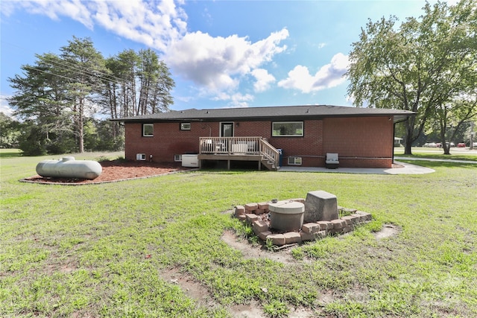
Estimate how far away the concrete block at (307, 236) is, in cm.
295.3
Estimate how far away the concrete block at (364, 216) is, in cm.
366.1
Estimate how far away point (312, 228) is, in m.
3.006
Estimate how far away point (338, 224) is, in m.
3.230
